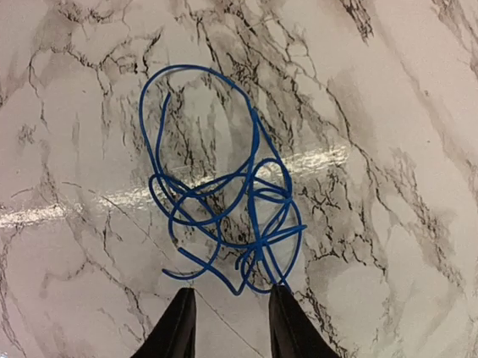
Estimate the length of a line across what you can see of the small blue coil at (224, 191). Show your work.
Physical span ≈ 13.4 cm
Endpoints: (204, 67), (241, 292)
Span in pixels = √((241 - 204)² + (292 - 67)²) = 228 px
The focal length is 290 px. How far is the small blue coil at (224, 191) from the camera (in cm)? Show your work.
Depth = focal length · physical span / span in pixels = 290 · 13.4 / 228 = 17.0 cm
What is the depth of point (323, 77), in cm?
16.7
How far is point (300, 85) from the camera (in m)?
0.167
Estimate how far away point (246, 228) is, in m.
0.160
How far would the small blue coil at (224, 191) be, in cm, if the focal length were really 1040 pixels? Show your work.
Depth = focal length · physical span / span in pixels = 1040 · 13.4 / 228 = 61.1 cm
